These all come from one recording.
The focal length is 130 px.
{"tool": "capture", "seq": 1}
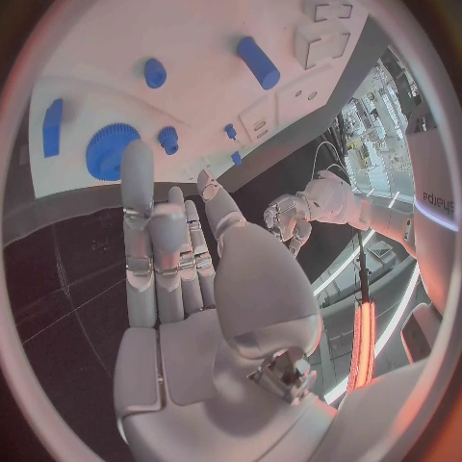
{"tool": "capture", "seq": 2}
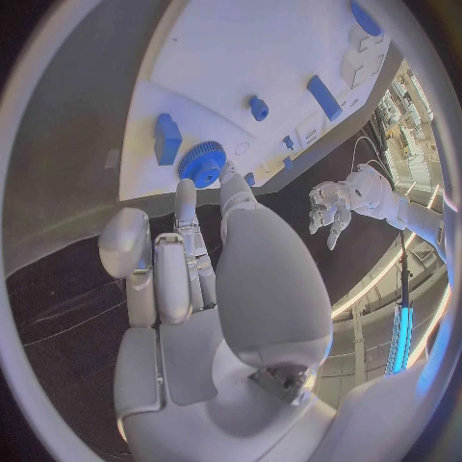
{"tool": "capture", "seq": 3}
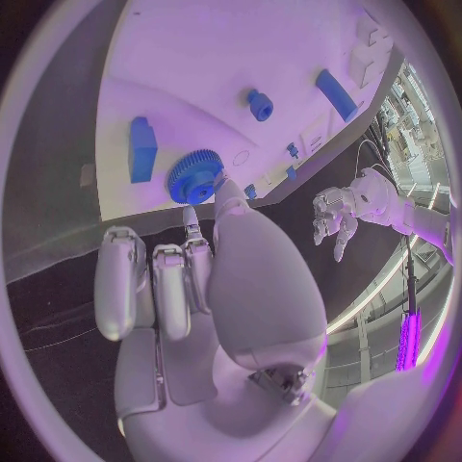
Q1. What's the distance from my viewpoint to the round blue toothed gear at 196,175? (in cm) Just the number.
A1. 11.0

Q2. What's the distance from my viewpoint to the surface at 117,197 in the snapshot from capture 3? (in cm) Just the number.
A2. 9.1

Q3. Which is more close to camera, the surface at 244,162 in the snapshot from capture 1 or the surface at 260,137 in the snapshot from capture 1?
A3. surface at 260,137 in the snapshot from capture 1

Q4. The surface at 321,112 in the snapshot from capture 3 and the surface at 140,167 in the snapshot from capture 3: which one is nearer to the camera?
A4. surface at 140,167 in the snapshot from capture 3

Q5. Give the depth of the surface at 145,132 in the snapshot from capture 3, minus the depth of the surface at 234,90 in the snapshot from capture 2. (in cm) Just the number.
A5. -2.1

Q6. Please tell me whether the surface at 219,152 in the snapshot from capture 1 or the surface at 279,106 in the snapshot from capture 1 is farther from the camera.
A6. surface at 219,152 in the snapshot from capture 1

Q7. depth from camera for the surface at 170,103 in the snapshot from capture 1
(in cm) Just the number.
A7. 9.2

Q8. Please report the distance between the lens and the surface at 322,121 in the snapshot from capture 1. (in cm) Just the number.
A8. 34.1

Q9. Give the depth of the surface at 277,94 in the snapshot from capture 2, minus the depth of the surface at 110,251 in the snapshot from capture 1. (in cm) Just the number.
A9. -40.0

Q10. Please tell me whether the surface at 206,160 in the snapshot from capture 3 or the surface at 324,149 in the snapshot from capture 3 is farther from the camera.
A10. surface at 324,149 in the snapshot from capture 3

